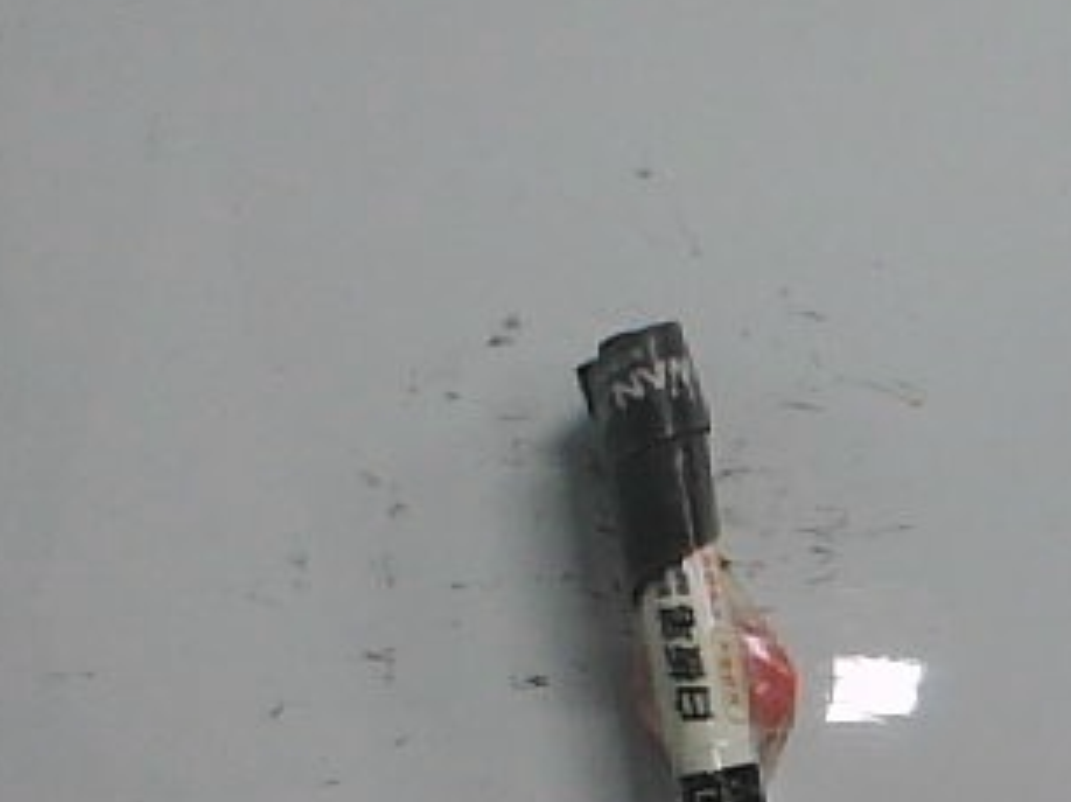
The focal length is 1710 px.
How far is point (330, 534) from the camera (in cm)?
32.7
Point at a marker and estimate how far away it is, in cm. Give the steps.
Location: (638, 386)
Endpoints: (646, 665), (738, 644)
Span in the image = √((738 - 646)² + (665 - 644)²) = 94 px
Physical span ≈ 1.7 cm
Depth = focal length · physical span / span in the image = 1710 · 1.7 / 94 = 30.9 cm
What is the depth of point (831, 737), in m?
0.327
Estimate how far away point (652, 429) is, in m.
0.302
